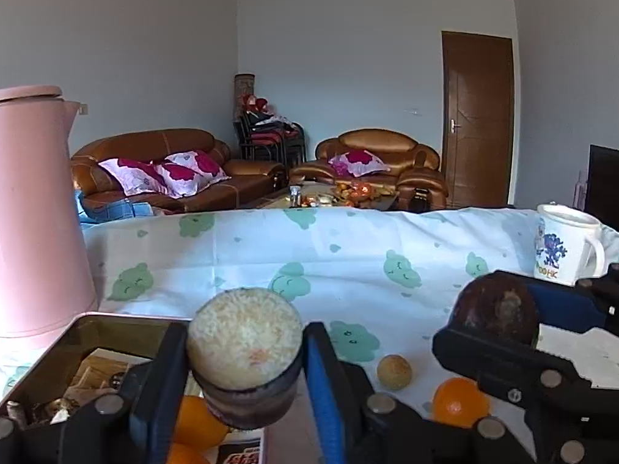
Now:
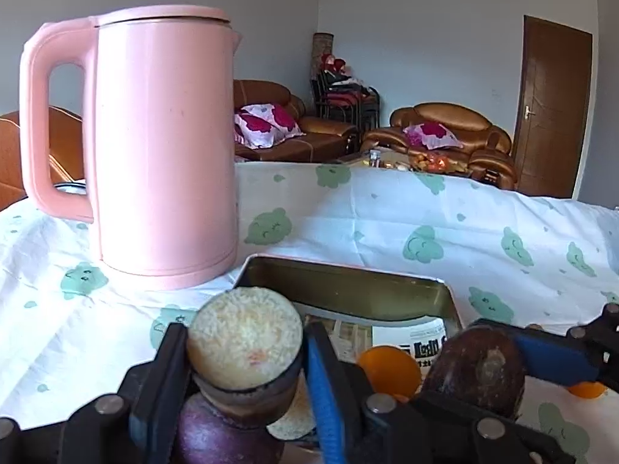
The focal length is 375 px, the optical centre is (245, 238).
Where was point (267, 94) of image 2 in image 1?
[190, 141]
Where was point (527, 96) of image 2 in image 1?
[451, 109]
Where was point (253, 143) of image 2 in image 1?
[178, 192]
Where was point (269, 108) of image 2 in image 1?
[191, 155]
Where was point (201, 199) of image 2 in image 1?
[44, 265]
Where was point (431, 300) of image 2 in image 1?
hidden
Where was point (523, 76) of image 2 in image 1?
[445, 91]
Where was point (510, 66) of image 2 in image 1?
[431, 84]
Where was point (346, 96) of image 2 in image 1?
[269, 134]
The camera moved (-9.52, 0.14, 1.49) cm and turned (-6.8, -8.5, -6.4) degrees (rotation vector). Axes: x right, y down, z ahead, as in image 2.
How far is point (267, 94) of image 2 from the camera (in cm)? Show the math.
In image 1: (190, 141)
Lens distortion: too large to triangulate
Depth by eye ≈ 337.0 cm
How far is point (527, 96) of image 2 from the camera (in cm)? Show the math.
In image 1: (451, 109)
Lens distortion: too large to triangulate
Depth by eye ≈ 305.3 cm
